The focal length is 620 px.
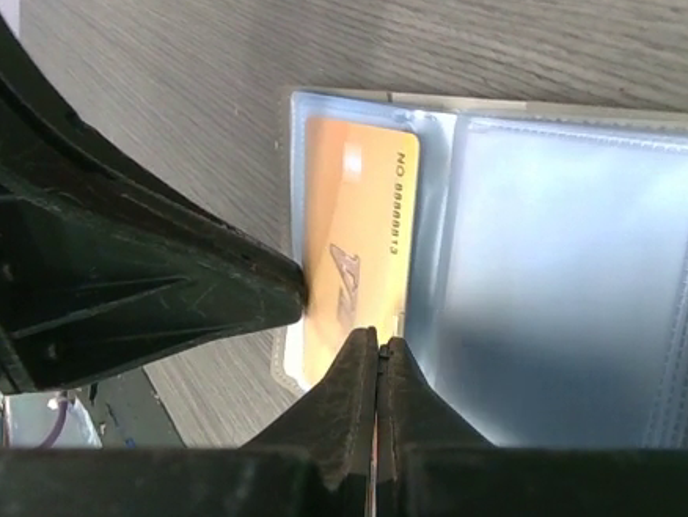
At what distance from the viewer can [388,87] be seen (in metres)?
0.170

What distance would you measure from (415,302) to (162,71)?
0.211 meters

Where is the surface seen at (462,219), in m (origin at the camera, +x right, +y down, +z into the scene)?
(0.027, -0.009, 0.140)

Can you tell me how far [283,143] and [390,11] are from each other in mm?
66

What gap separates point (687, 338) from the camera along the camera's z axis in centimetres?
10.1

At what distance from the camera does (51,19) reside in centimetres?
49.7

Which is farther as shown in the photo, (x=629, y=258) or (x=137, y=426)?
(x=137, y=426)

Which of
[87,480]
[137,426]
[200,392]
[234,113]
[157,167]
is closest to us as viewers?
[87,480]

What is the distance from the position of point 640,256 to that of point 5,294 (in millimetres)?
150

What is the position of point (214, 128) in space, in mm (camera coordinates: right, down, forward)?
(-54, -54, 263)

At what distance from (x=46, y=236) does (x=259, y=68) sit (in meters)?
0.102

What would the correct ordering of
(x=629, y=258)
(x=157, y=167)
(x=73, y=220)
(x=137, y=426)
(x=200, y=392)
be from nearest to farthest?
1. (x=629, y=258)
2. (x=73, y=220)
3. (x=200, y=392)
4. (x=157, y=167)
5. (x=137, y=426)

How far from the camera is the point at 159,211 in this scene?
171mm

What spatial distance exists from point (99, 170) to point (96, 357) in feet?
0.181

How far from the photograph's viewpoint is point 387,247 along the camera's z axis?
0.158 meters

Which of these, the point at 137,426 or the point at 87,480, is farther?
the point at 137,426

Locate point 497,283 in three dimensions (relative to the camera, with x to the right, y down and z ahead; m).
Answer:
(0.034, 0.005, 0.133)

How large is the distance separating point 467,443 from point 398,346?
0.161ft

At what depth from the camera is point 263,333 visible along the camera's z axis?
0.786 feet

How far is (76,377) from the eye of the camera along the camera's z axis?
0.181m

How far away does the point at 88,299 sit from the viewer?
171mm

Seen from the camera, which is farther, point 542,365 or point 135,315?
point 135,315

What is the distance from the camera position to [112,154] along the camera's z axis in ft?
0.577
